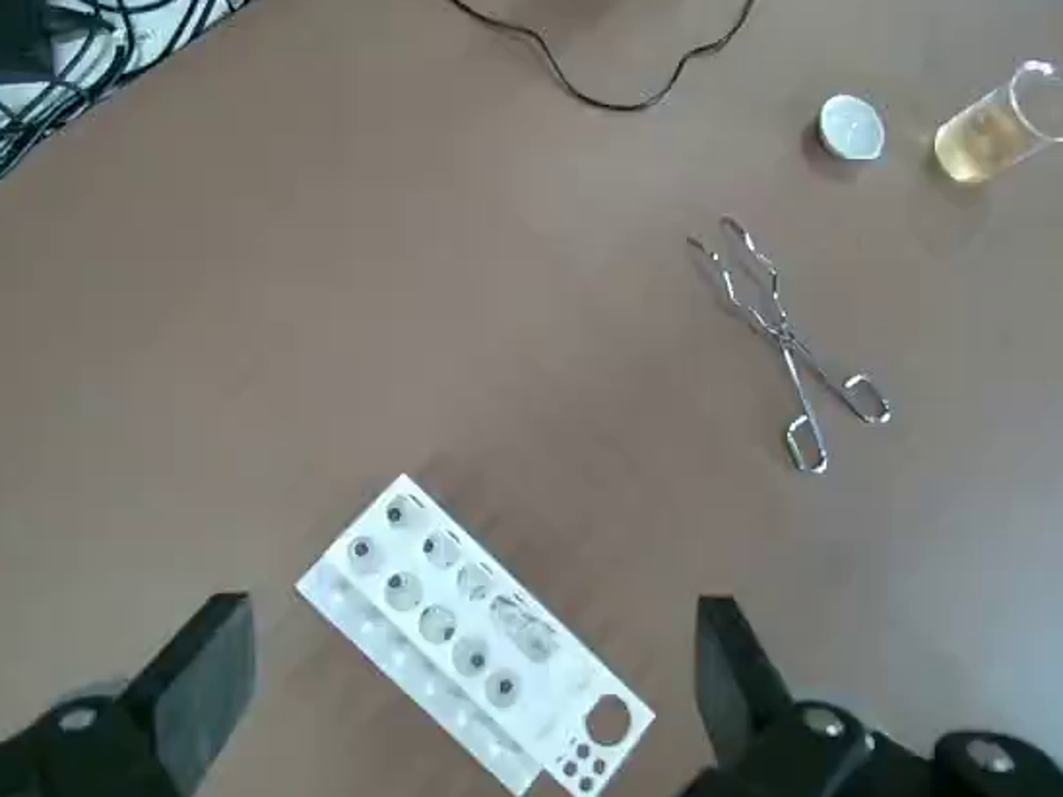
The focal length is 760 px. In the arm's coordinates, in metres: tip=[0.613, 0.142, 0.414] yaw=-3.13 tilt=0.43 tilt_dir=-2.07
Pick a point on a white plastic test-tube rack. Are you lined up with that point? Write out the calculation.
White plastic test-tube rack: pixel (406, 584)
Spot straight below the gripper: (400, 573)
Error right in the picture ≈ 0.005 m
Error up in the picture ≈ -0.007 m
Picture right, in the arm's axes = (cos(yaw), sin(yaw)) = (cos(-3.13), sin(-3.13)) = (-1.000, -0.012)
Picture up, in the arm's axes = (-sin(yaw), cos(yaw)) = (0.012, -1.000)
Move = error right × picture right + error up × picture up = 0.005 × (-1.000, -0.012) + (-0.007) × (0.012, -1.000) = (-0.005, 0.007) m
New position = tip + move = (0.613, 0.142) + (-0.005, 0.007) = (0.608, 0.149) m
Distance to move = √((-0.005)² + 0.007²) = 0.009 m
Lined up (within 0.02 m)? 0.009 < 0.02, so yes
